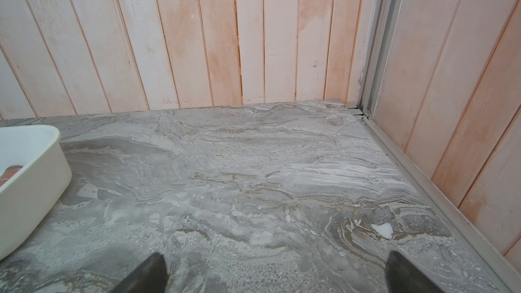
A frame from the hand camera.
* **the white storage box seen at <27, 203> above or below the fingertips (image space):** above
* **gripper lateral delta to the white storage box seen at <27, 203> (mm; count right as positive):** -253
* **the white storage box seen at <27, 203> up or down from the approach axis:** down
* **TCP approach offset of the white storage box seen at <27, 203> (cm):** 11.2
